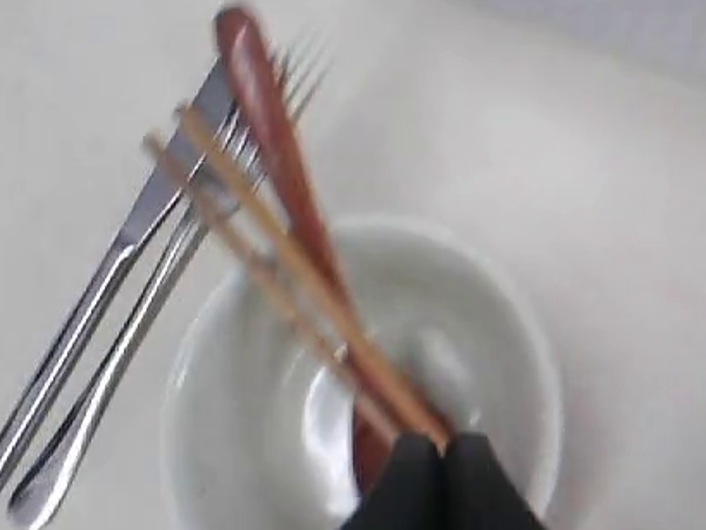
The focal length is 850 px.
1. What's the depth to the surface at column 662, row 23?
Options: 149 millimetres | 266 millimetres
266 millimetres
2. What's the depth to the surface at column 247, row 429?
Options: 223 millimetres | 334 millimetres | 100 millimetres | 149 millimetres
334 millimetres
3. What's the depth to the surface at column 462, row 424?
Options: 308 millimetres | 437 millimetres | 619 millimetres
308 millimetres
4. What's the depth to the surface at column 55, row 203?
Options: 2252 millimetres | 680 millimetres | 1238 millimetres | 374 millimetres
374 millimetres
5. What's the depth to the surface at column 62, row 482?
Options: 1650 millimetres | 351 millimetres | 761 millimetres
351 millimetres
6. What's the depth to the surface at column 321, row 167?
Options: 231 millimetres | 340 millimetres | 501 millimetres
340 millimetres
